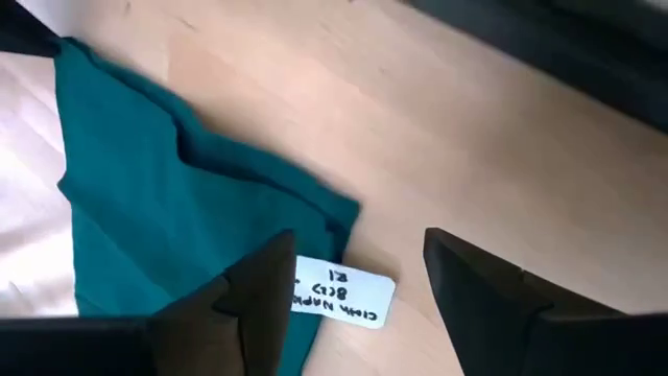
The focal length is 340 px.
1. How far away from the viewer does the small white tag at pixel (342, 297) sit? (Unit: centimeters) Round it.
14 cm
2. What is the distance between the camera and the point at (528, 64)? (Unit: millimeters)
96 mm
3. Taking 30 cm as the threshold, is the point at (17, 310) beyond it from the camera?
Yes
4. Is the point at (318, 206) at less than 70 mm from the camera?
No
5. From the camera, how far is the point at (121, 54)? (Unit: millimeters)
182 mm
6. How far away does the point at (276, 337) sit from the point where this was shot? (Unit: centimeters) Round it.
8 cm
